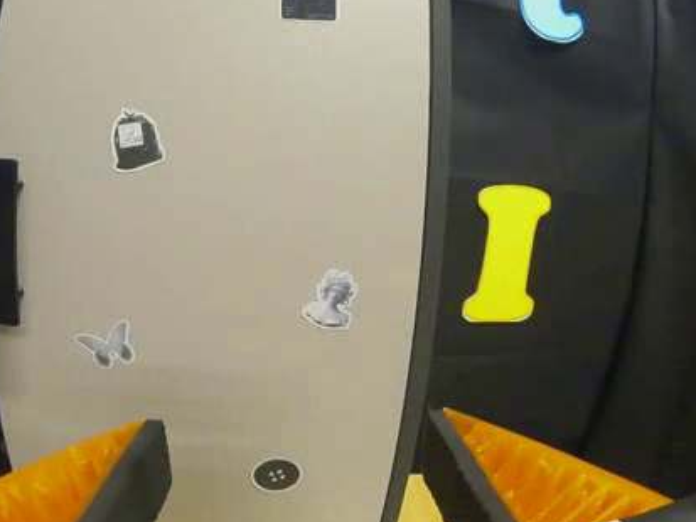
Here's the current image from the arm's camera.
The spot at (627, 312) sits 1.105 m from the camera.
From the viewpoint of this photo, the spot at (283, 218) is 0.393 m away.
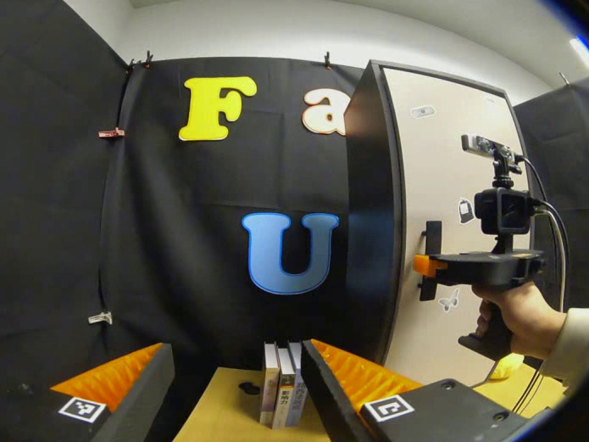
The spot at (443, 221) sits 0.439 m from the camera.
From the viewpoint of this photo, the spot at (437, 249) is 0.405 m away.
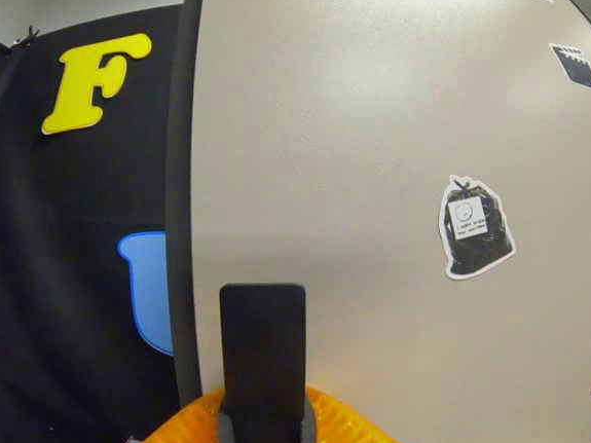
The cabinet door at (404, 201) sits 0.127 m from the camera.
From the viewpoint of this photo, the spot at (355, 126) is 0.127 m away.
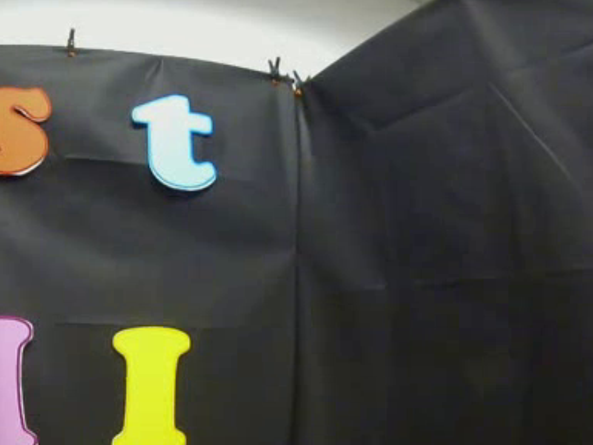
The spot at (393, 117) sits 0.992 m from the camera.
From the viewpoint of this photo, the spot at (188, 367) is 0.964 m away.
